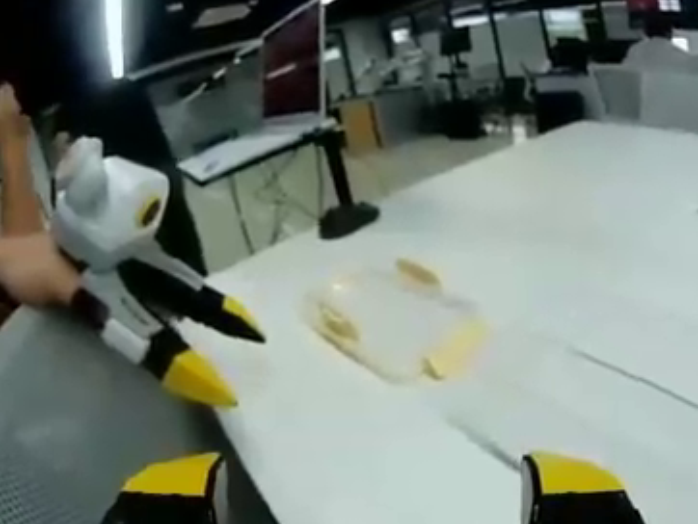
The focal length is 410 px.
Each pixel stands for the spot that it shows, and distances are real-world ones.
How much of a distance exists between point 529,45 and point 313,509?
5301mm

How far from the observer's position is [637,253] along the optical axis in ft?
1.198

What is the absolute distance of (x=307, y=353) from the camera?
36.3 cm

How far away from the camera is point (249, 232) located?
3.573 feet

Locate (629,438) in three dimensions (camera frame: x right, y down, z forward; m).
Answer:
(0.172, 0.109, 0.191)

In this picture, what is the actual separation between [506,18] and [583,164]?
4.732m

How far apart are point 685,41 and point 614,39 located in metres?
2.045

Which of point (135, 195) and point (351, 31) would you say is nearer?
point (135, 195)

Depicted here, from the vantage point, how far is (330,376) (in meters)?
0.326

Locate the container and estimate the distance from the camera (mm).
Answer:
[392, 322], 372 mm

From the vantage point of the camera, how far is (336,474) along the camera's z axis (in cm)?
23.4

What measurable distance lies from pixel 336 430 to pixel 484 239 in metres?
0.314

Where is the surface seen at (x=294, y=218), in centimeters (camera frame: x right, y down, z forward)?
(-14.9, -11.7, 109.4)

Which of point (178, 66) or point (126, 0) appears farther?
point (178, 66)

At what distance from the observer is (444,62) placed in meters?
4.653

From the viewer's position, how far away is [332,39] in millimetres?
5000

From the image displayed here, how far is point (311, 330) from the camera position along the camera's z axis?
0.397 meters

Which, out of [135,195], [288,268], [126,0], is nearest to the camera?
[135,195]
